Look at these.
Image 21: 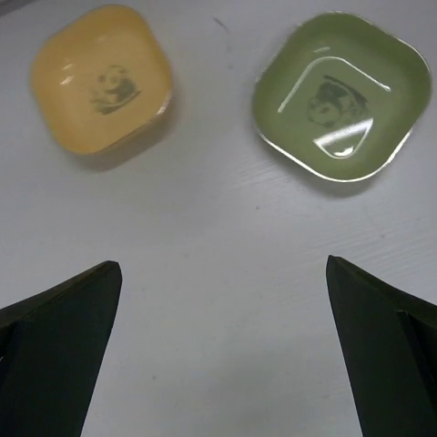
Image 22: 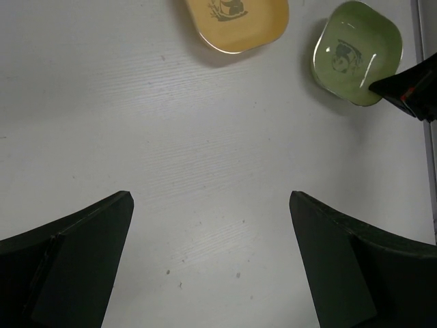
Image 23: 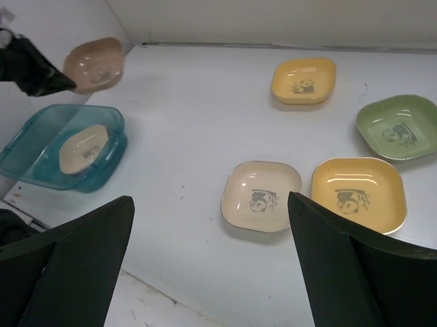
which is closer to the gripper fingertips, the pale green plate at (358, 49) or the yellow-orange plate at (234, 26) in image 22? The yellow-orange plate
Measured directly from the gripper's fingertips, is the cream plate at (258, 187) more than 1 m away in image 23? Nope
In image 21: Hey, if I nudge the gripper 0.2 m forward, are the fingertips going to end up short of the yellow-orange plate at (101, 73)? Yep
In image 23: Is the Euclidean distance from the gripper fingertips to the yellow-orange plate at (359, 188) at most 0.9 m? Yep
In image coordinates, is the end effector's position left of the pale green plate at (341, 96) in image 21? Yep
